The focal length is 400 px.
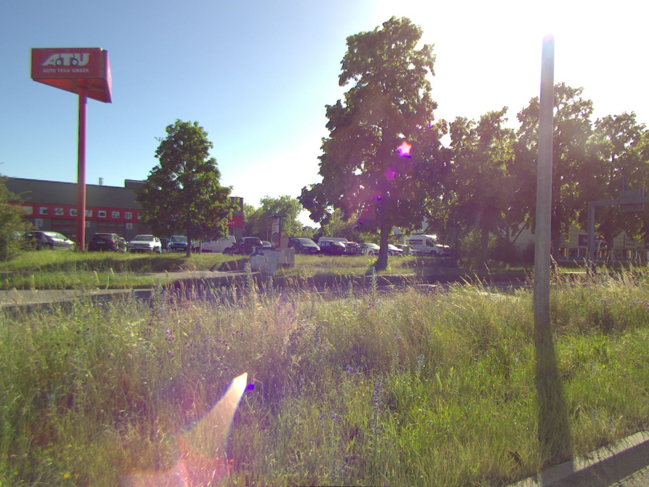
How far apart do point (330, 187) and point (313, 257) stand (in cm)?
674

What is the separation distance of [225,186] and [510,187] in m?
20.0

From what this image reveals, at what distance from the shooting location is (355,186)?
26.7 meters

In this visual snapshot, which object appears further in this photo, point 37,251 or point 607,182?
point 607,182

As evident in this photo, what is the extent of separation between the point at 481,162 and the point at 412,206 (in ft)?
31.7

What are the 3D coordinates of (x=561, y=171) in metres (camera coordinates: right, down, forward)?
(19.98, -5.80, 32.93)

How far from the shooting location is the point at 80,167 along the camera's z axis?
98.6ft

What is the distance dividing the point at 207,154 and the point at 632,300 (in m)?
24.6

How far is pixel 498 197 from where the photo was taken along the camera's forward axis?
1066 inches

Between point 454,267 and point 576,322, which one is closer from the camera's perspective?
point 576,322

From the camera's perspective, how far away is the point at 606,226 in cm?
4114

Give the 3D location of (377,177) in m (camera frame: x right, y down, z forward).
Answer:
(3.93, -4.63, 29.19)

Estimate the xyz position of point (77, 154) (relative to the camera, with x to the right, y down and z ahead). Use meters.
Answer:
(-18.01, -6.26, 29.98)

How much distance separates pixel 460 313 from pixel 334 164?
19961 millimetres

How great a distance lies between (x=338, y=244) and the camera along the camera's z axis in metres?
35.6

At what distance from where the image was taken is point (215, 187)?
88.7 ft

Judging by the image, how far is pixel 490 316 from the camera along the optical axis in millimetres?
5072

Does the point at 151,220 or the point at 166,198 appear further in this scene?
the point at 151,220

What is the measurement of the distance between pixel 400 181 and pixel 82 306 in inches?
939

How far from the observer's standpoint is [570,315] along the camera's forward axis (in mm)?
6039

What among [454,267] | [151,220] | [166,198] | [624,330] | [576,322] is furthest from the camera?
[454,267]

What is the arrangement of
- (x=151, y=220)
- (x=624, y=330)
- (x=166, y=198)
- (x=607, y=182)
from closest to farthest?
(x=624, y=330)
(x=166, y=198)
(x=151, y=220)
(x=607, y=182)

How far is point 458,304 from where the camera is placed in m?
5.80
